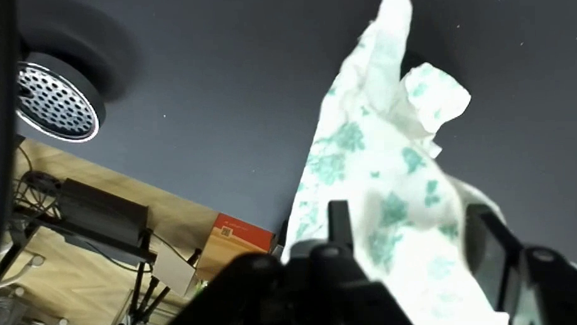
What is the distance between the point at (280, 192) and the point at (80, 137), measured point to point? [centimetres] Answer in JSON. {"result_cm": 20.4}
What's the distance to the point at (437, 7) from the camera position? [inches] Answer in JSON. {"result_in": 12.1}
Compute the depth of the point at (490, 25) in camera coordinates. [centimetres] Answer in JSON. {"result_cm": 30.8}
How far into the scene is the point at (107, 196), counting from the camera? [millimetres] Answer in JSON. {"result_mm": 1954}
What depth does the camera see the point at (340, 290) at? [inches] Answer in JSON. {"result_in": 3.9}
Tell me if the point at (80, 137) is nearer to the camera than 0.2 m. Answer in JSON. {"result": false}
